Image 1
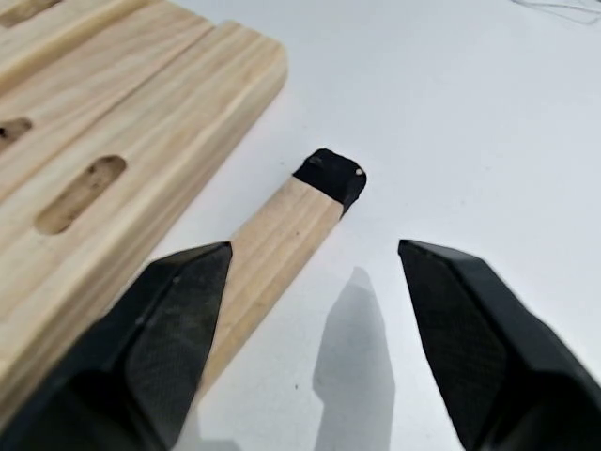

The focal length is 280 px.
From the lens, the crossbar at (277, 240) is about 10.8 cm away.
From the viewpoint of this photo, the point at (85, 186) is 9.7 cm away.
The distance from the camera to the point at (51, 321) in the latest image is 7.8 cm.
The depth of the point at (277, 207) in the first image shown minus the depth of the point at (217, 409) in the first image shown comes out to 2.2 cm.
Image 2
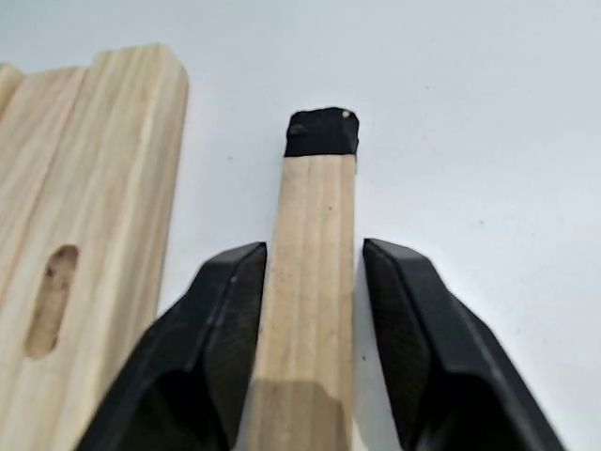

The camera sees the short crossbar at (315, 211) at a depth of 9.8 cm.
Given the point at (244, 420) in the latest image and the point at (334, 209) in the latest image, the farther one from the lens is the point at (334, 209) in the latest image.
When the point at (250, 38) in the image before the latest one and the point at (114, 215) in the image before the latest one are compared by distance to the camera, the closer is the point at (114, 215) in the image before the latest one.
